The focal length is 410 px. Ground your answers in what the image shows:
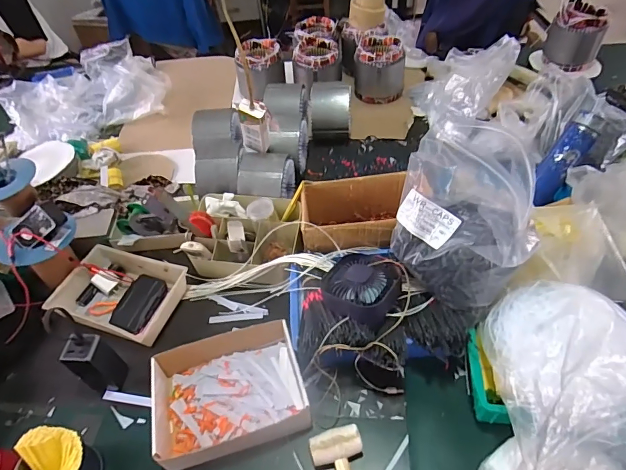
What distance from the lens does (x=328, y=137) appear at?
4.115 feet

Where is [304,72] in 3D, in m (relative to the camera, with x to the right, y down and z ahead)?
(-0.029, -0.510, 1.275)

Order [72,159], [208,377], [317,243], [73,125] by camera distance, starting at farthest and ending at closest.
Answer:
1. [73,125]
2. [72,159]
3. [317,243]
4. [208,377]

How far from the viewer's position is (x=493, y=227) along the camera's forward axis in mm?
614

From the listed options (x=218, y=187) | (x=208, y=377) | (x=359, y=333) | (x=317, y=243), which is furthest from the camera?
(x=218, y=187)

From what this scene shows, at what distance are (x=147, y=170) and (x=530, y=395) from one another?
3.596 ft

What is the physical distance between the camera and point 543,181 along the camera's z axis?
91.0 cm

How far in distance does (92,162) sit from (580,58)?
158.8 cm

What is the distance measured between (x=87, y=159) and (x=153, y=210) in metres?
0.387

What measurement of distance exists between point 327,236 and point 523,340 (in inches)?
14.92

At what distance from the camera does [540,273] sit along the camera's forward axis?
2.385 feet

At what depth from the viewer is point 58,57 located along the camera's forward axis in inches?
71.36

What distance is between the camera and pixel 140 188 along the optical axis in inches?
42.91

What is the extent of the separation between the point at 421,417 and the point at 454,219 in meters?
0.335

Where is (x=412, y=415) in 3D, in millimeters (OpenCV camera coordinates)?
(167, 303, 693)

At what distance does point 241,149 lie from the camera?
988mm

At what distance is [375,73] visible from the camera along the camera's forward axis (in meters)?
1.249

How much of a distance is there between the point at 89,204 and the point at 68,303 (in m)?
0.260

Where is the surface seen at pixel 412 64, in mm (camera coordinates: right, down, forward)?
(358, -617, 1475)

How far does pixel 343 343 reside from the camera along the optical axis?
0.660 meters

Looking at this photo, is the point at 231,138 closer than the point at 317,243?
No

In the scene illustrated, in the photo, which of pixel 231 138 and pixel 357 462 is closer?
pixel 357 462

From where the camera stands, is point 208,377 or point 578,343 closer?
point 578,343
